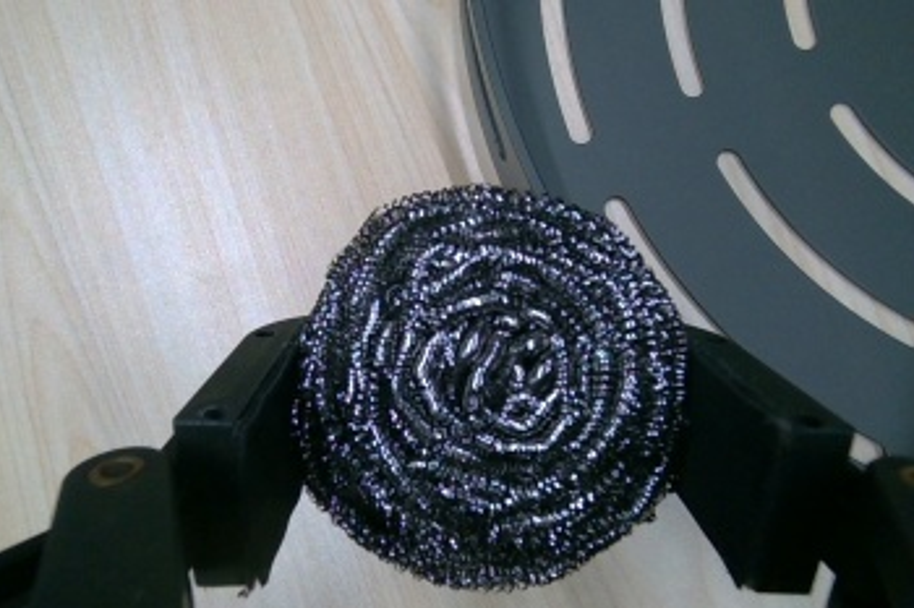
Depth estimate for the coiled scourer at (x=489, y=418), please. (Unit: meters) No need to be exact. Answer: Somewhere near 0.08 meters.
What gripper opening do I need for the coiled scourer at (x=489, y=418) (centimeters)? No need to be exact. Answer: The coiled scourer at (x=489, y=418): about 6 centimeters.
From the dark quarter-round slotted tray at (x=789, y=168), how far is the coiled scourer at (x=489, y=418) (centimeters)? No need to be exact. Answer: I'd say 17 centimeters.
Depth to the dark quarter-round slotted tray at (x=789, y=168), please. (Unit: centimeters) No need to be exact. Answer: Close to 19 centimeters.
